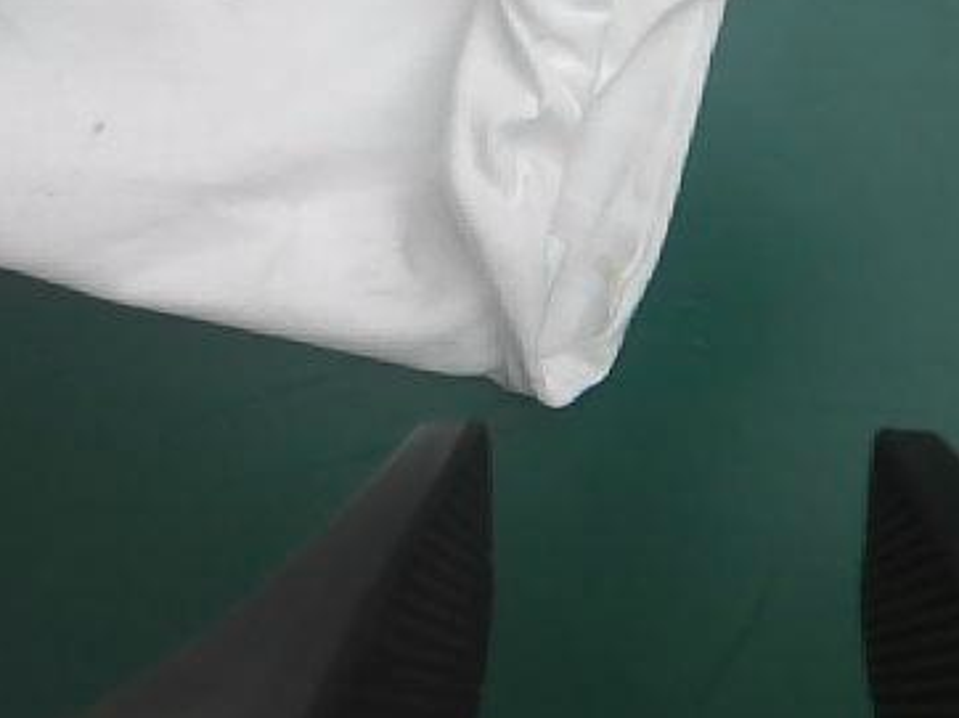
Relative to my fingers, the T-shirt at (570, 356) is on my left.
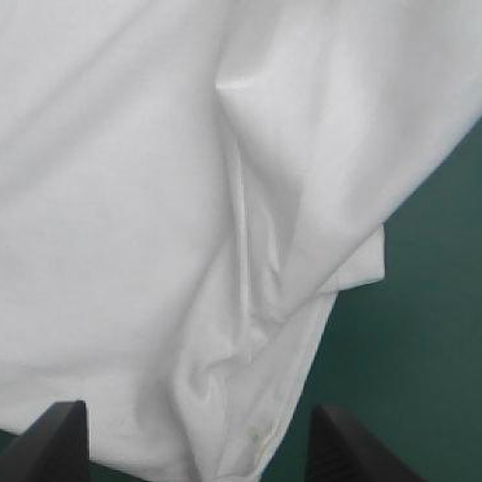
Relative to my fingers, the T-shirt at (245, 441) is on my right.
